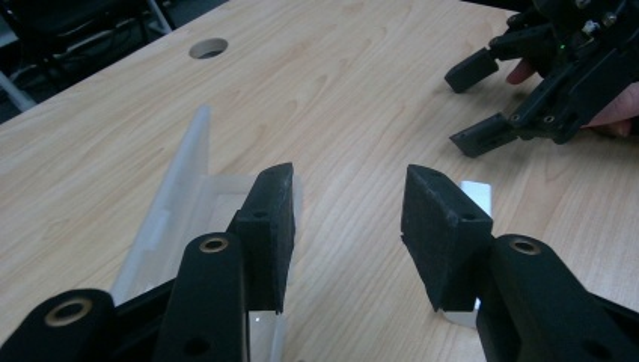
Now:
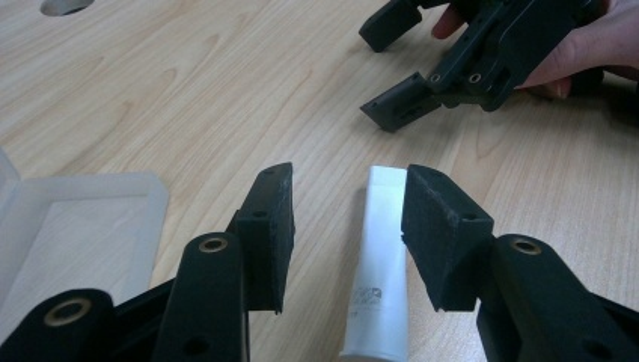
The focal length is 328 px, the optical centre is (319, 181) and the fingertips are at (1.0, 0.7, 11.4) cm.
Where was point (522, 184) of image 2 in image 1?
[586, 204]
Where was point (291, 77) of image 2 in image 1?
[388, 111]
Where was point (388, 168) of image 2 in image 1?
[474, 183]
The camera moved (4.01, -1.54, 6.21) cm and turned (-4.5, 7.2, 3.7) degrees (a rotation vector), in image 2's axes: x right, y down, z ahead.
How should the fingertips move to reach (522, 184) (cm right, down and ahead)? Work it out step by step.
Same point in image 1: (586, 204)
Lens distortion: small
With the camera's turn undone = (586, 204) rotated by (4.5, -7.2, -3.7) degrees = (523, 163)
Shift in y = 163 - 184 = -21 px
Pixels from centre = 163 - 181 = -18 px
Depth = (focal length * move down - pixels from centre * move ahead) / shift = (328 * (-1.54) - (-18) * 6.21) / (-21) = (-505.12 - (-111.78)) / (-21) = -393.34 / (-21) = 18.7 cm
Right of the camera = (x - centre x) * depth / focal length = (522 - 319) * 18.7 / 328 = 11.6 cm
Down from the camera = (y - centre y) * depth / focal length = (184 - 181) * 18.7 / 328 = 0.2 cm
Offset = (right, down, depth) - fingertips = (11.6, 0.2, 18.7) - (1.0, 0.7, 11.4) = (10.6, -0.5, 7.3) cm
Between the fingers? no
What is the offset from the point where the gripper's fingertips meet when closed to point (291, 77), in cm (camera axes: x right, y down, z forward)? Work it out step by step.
Same point in image 1: (388, 111)
Lens distortion: small
With the camera's turn undone = (388, 111) rotated by (4.5, -7.2, -3.7) degrees = (341, 82)
Shift in x = 341 - 291 = 50 px
Pixels from centre = 341 - 319 = 22 px
Depth = (focal length * move right - pixels from centre * move ahead) / shift = (328 * 4.01 - 22 * 6.21) / 50 = (1315.28 - 136.62) / 50 = 1178.66 / 50 = 23.6 cm
Right of the camera = (x - centre x) * depth / focal length = (291 - 319) * 23.6 / 328 = -2.0 cm
Down from the camera = (y - centre y) * depth / focal length = (77 - 181) * 23.6 / 328 = -7.5 cm
Offset = (right, down, depth) - fingertips = (-2.0, -7.5, 23.6) - (1.0, 0.7, 11.4) = (-3.0, -8.2, 12.2) cm
Between the fingers? no
